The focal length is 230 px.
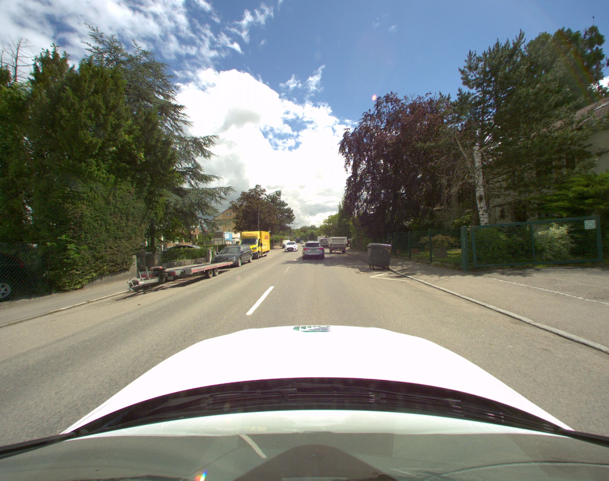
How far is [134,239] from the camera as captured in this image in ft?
35.6

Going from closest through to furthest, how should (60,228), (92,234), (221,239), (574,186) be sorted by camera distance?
(60,228)
(92,234)
(574,186)
(221,239)

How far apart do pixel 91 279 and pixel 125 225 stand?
2.54 meters

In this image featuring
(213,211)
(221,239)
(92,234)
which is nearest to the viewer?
(92,234)

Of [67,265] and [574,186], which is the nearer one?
[67,265]

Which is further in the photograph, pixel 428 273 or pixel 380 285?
pixel 428 273

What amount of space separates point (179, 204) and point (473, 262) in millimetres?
15139

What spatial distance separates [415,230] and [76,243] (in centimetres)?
2251

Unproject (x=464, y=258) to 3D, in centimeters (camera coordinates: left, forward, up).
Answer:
(-610, 892, -75)

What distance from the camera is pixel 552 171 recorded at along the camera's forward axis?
12.6 meters

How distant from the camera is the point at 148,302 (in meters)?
6.32

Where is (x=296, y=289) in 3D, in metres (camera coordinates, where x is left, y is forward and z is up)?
(0.37, 7.04, -1.55)

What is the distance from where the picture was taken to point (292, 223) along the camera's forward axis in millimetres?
50726

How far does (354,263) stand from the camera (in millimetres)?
14609

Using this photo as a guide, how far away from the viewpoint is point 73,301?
679 cm

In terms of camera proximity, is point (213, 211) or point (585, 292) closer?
point (585, 292)

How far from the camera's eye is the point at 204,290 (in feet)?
25.0

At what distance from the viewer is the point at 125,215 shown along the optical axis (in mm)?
10121

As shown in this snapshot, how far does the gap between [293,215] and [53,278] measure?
45163 millimetres

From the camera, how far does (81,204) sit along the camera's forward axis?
824 centimetres

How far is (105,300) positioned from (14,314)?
5.67 ft

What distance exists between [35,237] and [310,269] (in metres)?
10.9

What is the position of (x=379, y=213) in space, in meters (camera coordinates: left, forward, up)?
(-5.72, 18.40, 2.08)
